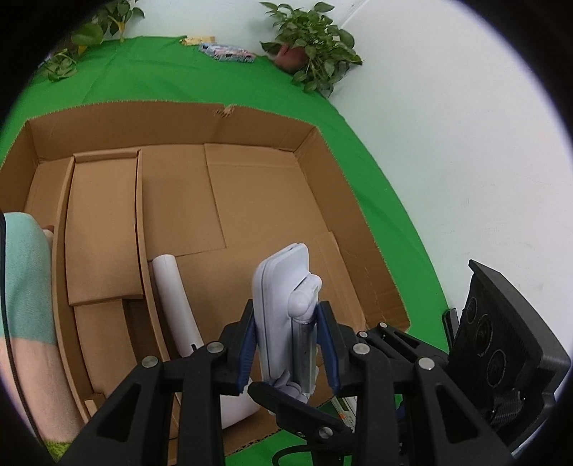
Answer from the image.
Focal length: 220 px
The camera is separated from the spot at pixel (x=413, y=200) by 23.3 in.
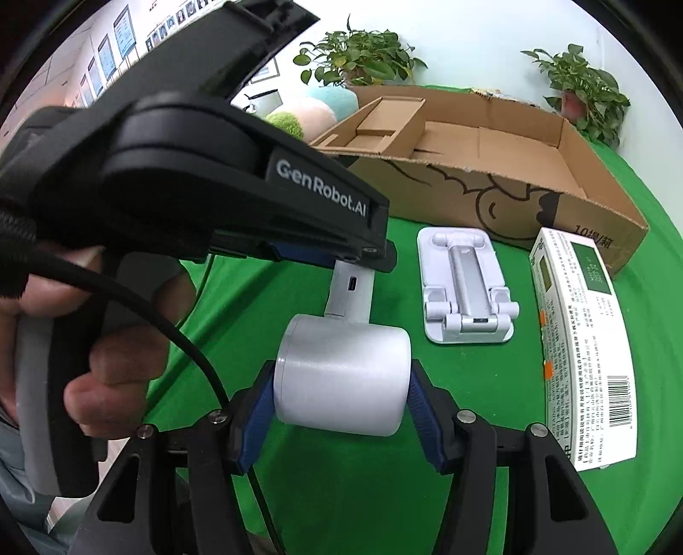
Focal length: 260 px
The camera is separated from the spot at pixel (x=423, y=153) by 13.0 in.
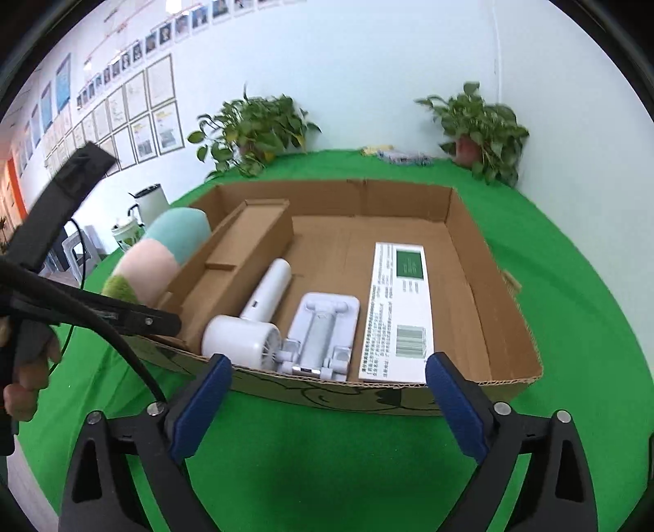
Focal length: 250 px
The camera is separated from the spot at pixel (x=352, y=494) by 5.6 in.
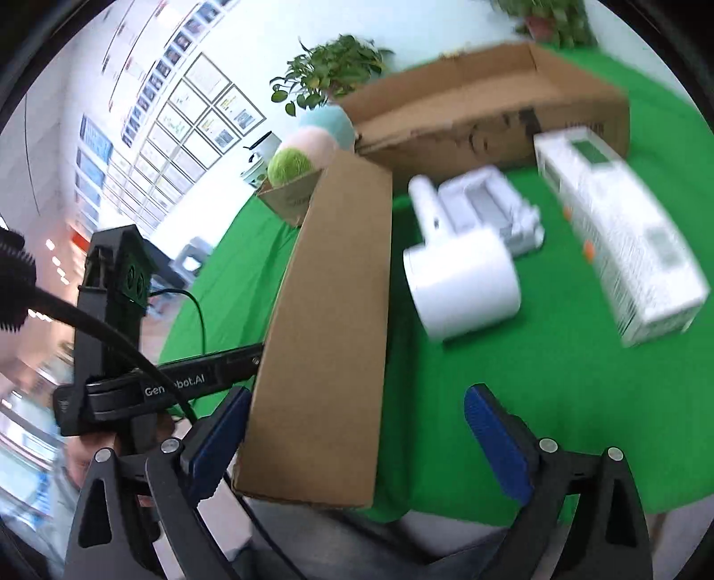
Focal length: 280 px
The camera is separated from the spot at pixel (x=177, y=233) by 98.2 in.
